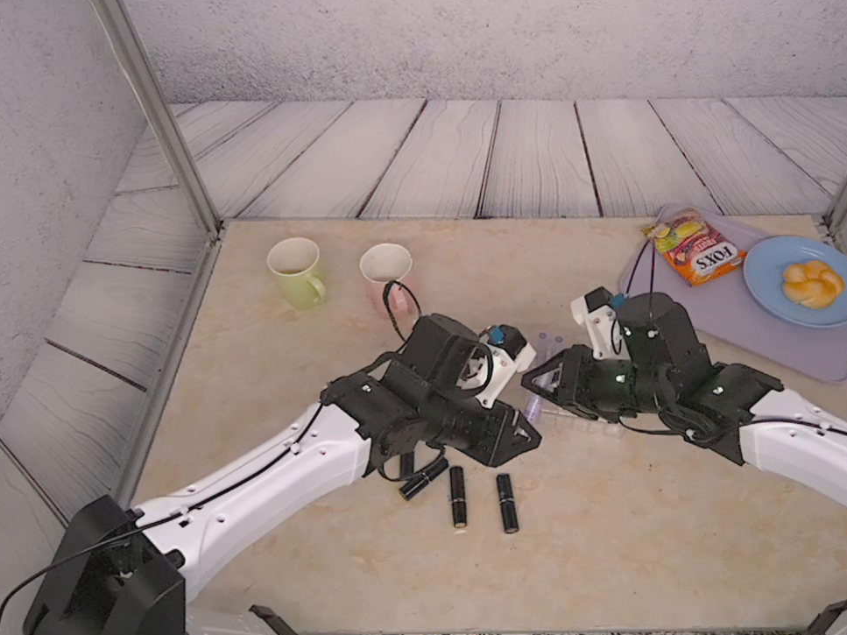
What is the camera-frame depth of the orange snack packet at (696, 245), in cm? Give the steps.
Actual size ≈ 14.5 cm
Edge pixels: (669, 215), (724, 275)
Apparent size = √((724 - 669)² + (275 - 215)²) = 81 px
Focal length ≈ 660 px
Depth = focal length × actual size / apparent size = 660 × 14.5 / 81 = 118.1 cm
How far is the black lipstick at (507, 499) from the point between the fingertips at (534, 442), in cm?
14.7
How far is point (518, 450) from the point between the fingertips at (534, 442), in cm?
4.3
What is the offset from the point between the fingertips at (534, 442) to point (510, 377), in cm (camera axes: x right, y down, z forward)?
-3.1, -8.5, -5.4
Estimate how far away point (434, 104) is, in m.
1.088
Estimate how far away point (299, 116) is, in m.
1.104
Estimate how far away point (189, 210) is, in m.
1.212
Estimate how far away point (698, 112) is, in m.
1.093
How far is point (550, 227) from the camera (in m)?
1.230
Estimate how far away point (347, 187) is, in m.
1.226
